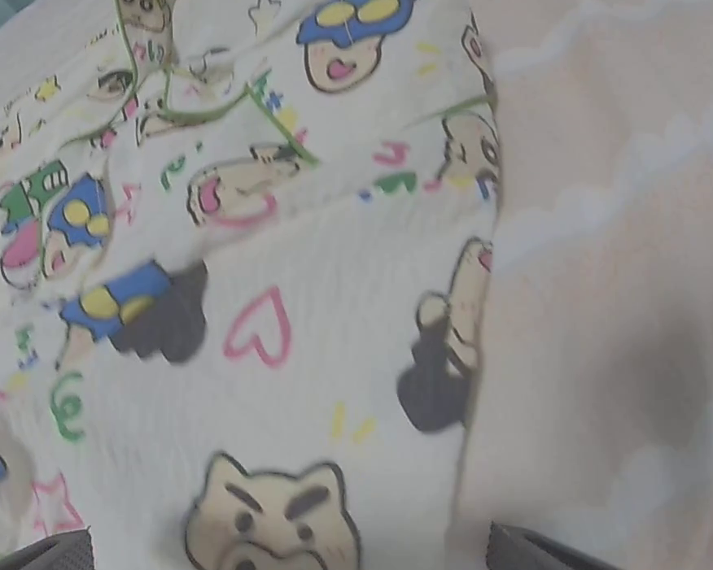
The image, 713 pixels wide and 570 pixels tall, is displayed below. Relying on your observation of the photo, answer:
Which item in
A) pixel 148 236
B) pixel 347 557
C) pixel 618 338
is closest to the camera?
pixel 347 557

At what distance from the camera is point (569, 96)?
0.507ft

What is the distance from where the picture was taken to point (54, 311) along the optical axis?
0.15 m

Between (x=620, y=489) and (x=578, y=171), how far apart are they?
99 mm

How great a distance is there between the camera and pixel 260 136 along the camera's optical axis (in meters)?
0.15

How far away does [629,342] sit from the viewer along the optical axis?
0.346 feet

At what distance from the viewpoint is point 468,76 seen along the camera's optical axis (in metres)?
0.14

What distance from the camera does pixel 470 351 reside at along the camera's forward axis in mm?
106

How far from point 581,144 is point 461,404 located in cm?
10.5

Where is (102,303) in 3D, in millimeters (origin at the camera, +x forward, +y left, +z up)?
(136, 92, -5)

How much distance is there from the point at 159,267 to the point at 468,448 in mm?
112

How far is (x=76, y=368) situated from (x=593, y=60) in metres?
0.24

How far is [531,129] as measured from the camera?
0.15 meters

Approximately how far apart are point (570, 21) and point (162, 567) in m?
0.27

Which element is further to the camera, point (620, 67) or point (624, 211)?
point (620, 67)

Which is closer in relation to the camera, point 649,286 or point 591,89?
point 649,286

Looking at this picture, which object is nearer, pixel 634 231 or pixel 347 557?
pixel 347 557

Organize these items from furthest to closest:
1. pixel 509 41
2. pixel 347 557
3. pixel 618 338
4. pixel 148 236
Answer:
pixel 509 41, pixel 148 236, pixel 618 338, pixel 347 557

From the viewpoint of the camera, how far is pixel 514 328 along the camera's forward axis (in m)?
0.11

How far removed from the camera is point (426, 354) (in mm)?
103

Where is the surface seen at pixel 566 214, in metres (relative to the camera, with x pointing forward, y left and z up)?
(0.129, -0.066, 0.023)

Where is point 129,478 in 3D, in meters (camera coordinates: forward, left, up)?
(0.104, 0.065, -0.056)

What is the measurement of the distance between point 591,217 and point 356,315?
82 mm
